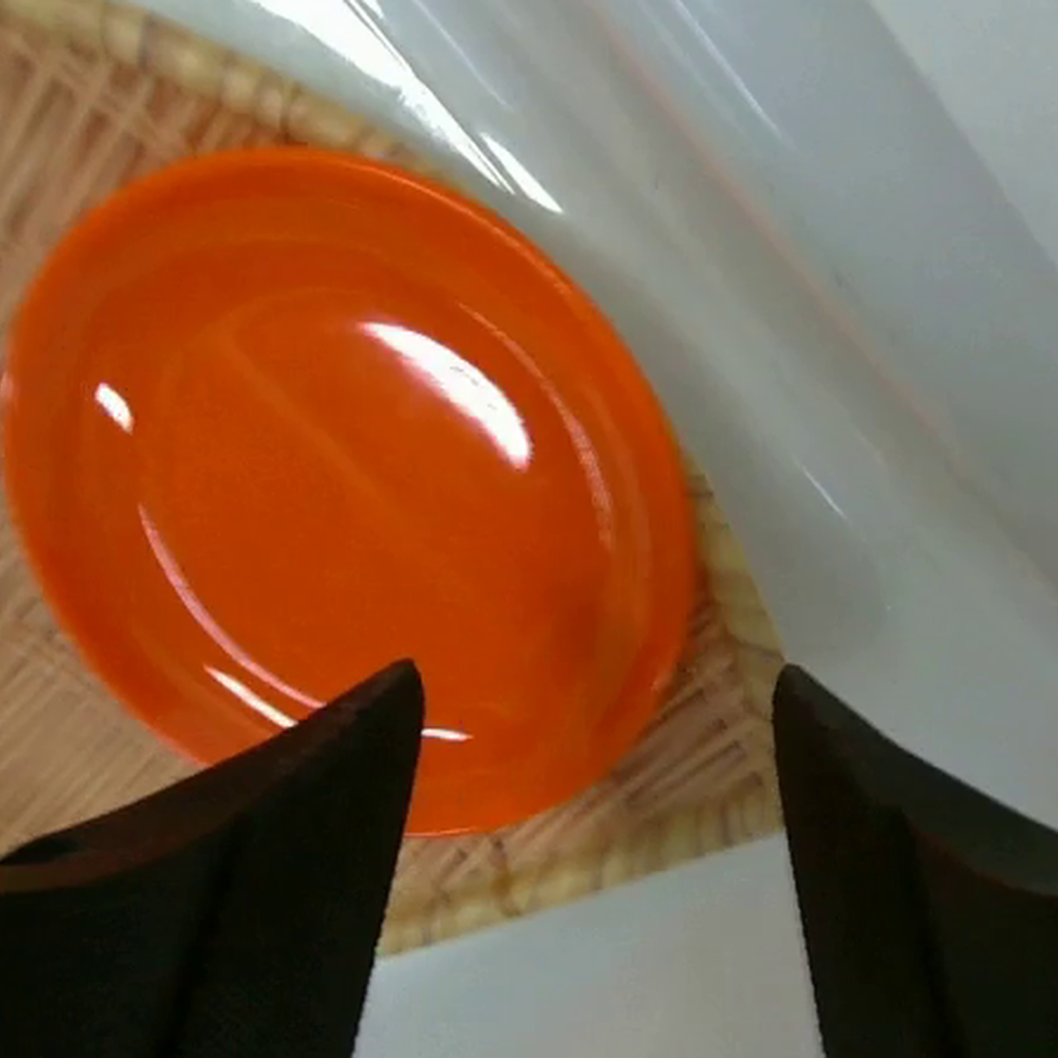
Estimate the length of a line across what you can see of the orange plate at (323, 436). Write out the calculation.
Actual span ~ 14.4 cm
Opposite edges: (7, 363), (689, 600)
Span in pixels = sqrt((689 - 7)**2 + (600 - 363)**2) = 722 px
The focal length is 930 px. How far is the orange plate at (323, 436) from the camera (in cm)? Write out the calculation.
Depth = focal length * actual span / span in pixels = 930 * 14.4 / 722 = 18.5 cm
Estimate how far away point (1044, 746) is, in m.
0.245
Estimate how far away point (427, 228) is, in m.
0.166
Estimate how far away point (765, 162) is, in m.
0.189
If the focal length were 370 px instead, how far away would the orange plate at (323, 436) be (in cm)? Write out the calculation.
Depth = focal length * actual span / span in pixels = 370 * 14.4 / 722 = 7.4 cm
